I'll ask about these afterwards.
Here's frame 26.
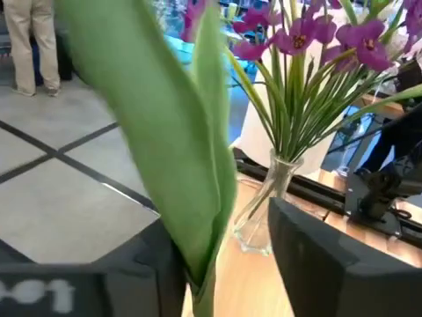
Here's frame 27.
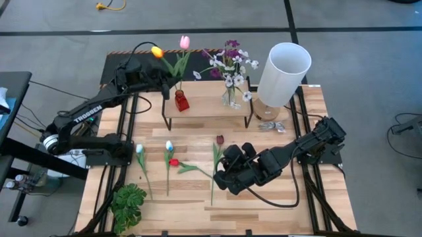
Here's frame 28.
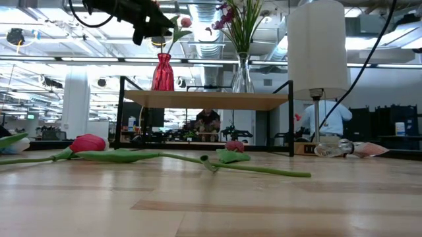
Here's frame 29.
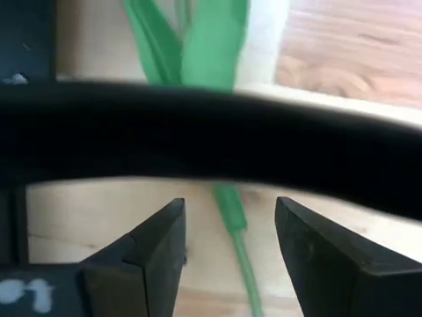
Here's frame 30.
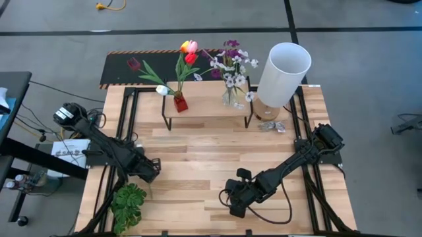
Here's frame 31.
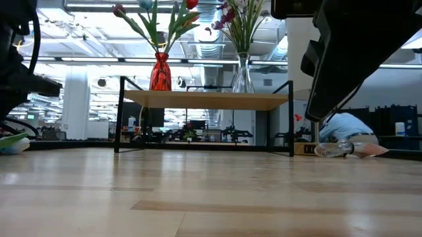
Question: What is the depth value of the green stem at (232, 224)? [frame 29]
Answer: 13.1 centimeters

